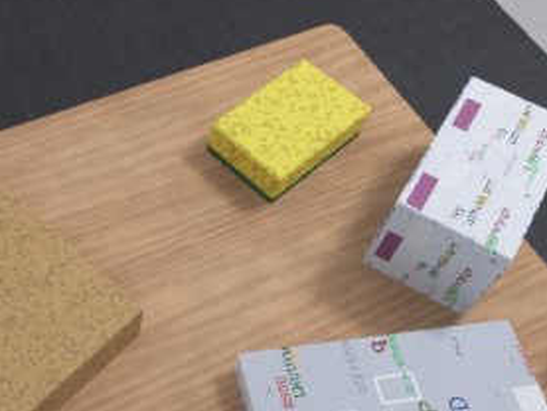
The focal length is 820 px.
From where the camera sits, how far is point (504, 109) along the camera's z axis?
59.5 centimetres

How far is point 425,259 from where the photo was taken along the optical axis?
557 mm

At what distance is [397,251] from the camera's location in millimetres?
564

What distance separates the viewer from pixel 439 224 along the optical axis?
0.529 meters

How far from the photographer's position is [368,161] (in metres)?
0.642

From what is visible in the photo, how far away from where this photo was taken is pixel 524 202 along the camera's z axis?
55.1 cm

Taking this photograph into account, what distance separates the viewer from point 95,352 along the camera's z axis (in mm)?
465

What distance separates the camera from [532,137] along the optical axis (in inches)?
23.02

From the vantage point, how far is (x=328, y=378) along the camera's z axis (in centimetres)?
51.1
